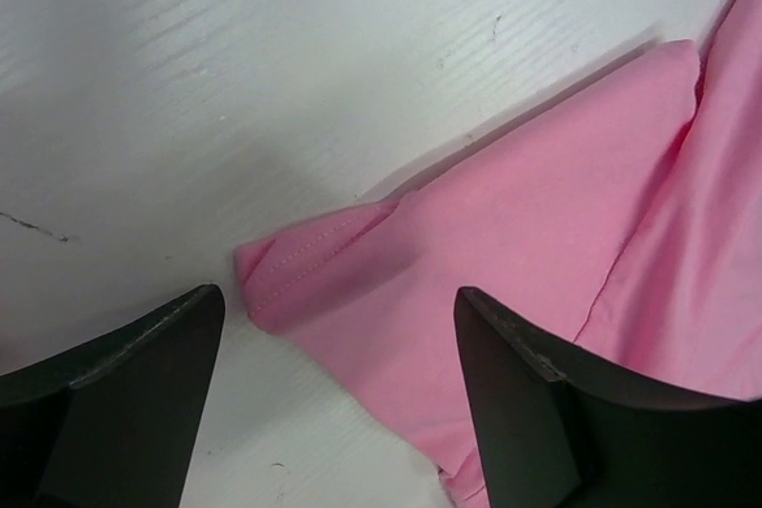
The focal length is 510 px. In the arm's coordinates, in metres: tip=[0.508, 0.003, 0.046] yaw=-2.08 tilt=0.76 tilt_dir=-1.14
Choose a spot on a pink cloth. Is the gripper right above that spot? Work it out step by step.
Pink cloth: pixel (618, 220)
Spot straight below the gripper: (314, 278)
Error right in the picture ≈ 0.147 m
Error up in the picture ≈ 0.001 m
Picture right, in the arm's axes = (cos(yaw), sin(yaw)) = (cos(-2.08), sin(-2.08)) = (-0.487, -0.873)
Picture up, in the arm's axes = (-sin(yaw), cos(yaw)) = (0.873, -0.487)
Move = error right * picture right + error up * picture up = 0.147 * (-0.487, -0.873) + 0.001 * (0.873, -0.487) = (-0.071, -0.129) m
Goal = tip + move = (0.508, 0.003) + (-0.071, -0.129) = (0.437, -0.126) m
Distance to move = sqrt((-0.071)^2 + (-0.129)^2) = 0.147 m
Lined up (within 0.02 m)? 0.147 >= 0.02, so no
